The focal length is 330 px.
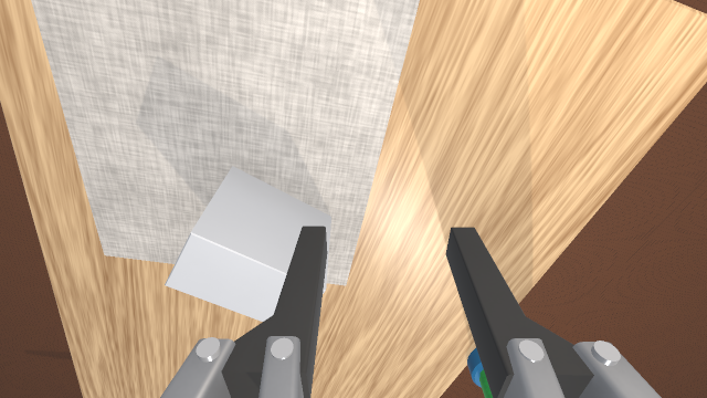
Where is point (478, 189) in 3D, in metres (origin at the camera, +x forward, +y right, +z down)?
(0.300, 0.112, -0.008)

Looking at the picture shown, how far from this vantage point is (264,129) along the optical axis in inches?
10.43

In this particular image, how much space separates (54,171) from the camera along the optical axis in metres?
0.286

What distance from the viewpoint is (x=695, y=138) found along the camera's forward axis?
1.025m

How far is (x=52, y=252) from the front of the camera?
13.22 inches

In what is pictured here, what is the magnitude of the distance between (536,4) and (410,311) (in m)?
0.314

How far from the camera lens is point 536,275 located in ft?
1.183

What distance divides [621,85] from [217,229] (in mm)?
311

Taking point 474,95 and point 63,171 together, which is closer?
point 474,95

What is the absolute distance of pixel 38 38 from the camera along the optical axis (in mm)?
230

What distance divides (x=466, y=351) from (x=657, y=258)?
52.94 inches

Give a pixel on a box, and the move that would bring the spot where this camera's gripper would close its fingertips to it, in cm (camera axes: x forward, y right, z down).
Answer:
(244, 245), offset (11.4, -8.4, 1.8)

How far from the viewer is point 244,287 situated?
0.234 m

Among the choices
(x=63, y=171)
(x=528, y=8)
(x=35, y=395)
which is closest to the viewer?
(x=528, y=8)

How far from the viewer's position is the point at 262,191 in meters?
0.278

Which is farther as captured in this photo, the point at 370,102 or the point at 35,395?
the point at 35,395

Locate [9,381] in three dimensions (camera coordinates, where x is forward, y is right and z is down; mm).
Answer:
(1731, -1780, 946)

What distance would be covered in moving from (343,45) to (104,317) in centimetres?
40.8
